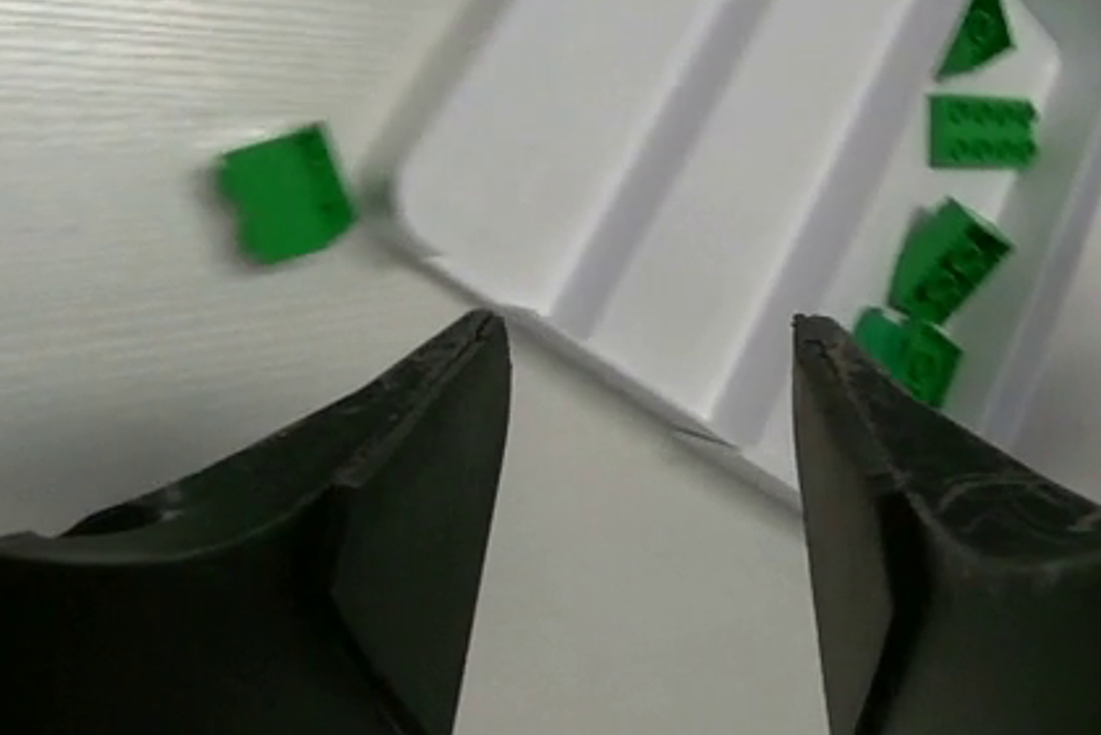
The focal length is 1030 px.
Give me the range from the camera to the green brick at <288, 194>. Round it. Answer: ~27 centimetres
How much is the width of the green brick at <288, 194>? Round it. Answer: ~3 centimetres
